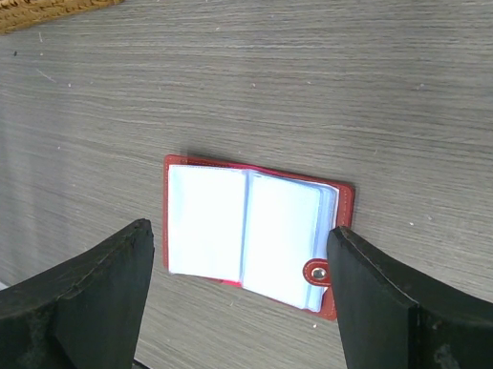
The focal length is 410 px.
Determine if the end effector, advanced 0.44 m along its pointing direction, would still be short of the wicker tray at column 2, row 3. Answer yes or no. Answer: no
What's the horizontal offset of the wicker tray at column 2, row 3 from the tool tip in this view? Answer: left: 0.218 m
